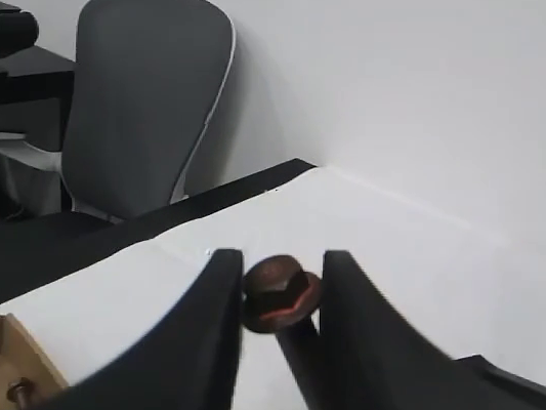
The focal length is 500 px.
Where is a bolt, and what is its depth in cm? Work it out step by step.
Position in the image: (19, 393)
Edge pixels: (12, 383), (30, 401)
Apparent size = √((30 - 12)² + (401 - 383)²) = 25 px
Actual size ≈ 2.1 cm
Distance from the camera = focal length · actual size / apparent size = 500 · 2.1 / 25 = 42.0 cm
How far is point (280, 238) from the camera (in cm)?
69.3
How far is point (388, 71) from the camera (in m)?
0.824
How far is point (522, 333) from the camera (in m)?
0.569
